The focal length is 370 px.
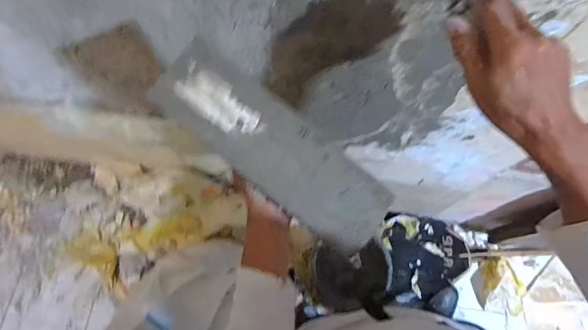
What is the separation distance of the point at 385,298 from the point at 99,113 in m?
1.13

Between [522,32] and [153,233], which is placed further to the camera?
[153,233]

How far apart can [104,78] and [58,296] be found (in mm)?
992

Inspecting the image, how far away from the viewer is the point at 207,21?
596 millimetres

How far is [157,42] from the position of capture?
2.225 feet

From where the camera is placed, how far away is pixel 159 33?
655 mm

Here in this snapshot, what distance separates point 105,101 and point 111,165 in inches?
22.77

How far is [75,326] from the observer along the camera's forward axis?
1384 mm

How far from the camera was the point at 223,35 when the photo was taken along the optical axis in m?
0.61

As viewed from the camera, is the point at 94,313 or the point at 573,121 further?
the point at 94,313

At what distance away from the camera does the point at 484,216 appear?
4.907ft

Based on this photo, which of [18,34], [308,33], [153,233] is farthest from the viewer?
[153,233]

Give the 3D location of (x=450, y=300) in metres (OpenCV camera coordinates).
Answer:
(0.583, 0.503, 1.392)

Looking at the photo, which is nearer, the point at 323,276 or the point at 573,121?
the point at 573,121

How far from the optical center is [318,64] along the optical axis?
63.3 cm

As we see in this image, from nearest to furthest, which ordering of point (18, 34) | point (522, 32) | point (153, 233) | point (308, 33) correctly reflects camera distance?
point (522, 32) → point (308, 33) → point (18, 34) → point (153, 233)

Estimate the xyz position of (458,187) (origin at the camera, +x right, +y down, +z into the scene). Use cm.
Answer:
(46.9, 6.5, 106.4)

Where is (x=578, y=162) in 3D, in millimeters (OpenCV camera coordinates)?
(260, -2, 343)

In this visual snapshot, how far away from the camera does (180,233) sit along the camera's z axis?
1.28m

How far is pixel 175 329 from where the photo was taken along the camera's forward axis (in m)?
0.95

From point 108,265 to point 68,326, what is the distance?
26.2 centimetres

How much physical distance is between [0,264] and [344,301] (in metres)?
1.33

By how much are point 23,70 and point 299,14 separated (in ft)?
2.34
